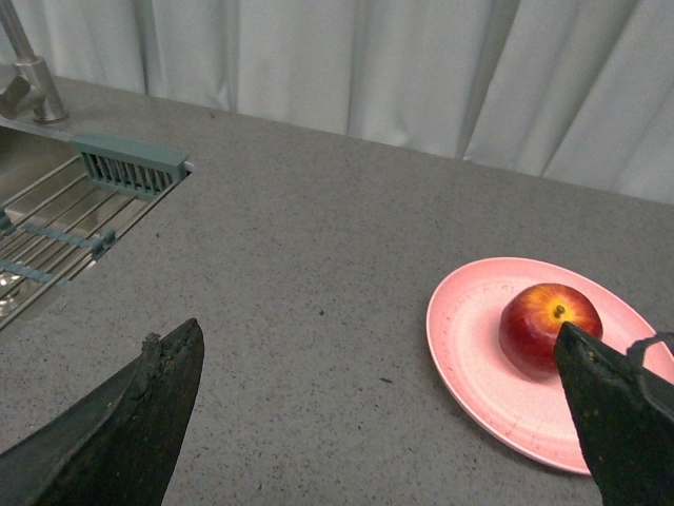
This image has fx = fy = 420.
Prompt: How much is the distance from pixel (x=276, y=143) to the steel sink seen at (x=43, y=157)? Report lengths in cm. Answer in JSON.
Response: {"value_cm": 38.6}

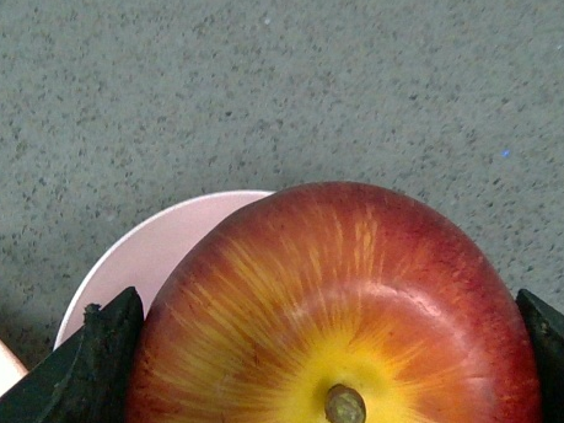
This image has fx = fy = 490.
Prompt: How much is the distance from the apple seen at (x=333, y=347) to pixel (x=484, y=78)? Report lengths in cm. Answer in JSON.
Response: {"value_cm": 23.1}

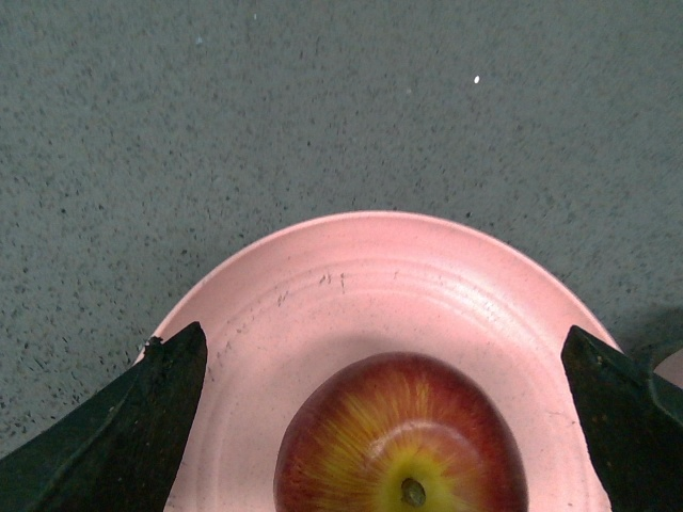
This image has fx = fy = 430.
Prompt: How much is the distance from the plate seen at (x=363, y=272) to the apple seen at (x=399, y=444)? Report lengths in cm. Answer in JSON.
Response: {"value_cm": 10.1}

